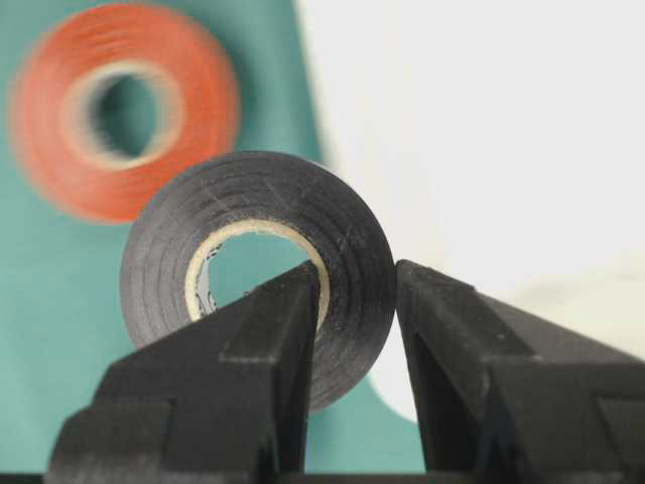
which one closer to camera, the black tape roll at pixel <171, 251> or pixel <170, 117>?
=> The black tape roll at pixel <171, 251>.
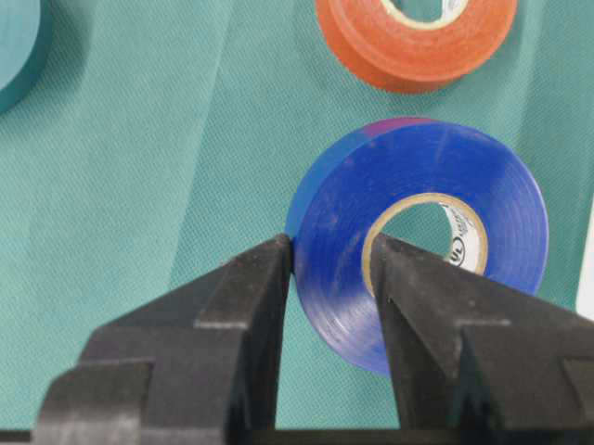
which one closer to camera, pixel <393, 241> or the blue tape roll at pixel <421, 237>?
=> Pixel <393, 241>.
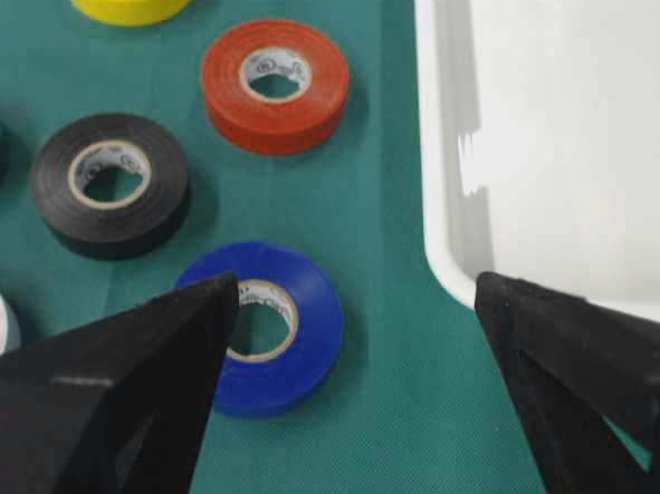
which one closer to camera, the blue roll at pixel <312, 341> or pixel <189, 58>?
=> The blue roll at pixel <312, 341>.
